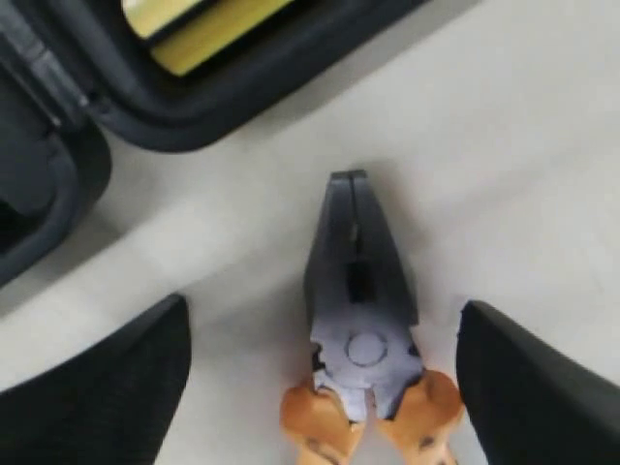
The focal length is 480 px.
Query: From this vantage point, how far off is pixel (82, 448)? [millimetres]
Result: ~70 mm.
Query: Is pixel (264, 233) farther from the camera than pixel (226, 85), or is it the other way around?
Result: Pixel (264, 233).
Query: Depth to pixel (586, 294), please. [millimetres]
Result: ~119 mm.
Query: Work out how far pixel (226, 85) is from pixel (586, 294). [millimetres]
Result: ~101 mm.
